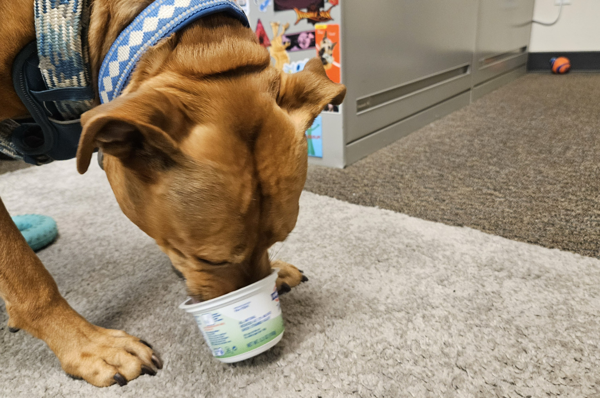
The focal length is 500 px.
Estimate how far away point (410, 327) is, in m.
0.513
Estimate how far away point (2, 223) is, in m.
0.491
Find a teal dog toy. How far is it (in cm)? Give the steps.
Position in the image: (37, 230)
Edge pixels: (12, 217), (55, 238)
Span in pixels = √((55 - 12)² + (238 - 217)²) = 48 px
Physical span ≈ 7.1 cm
Depth = focal length · physical span / span in pixels = 500 · 7.1 / 48 = 74.0 cm
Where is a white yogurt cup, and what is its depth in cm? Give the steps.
Position in the image: (241, 320)
Edge pixels: (202, 334), (279, 305)
Span in pixels = √((279 - 202)² + (334 - 305)²) = 82 px
Physical span ≈ 7.5 cm
Depth = focal length · physical span / span in pixels = 500 · 7.5 / 82 = 45.7 cm
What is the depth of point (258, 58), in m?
0.448
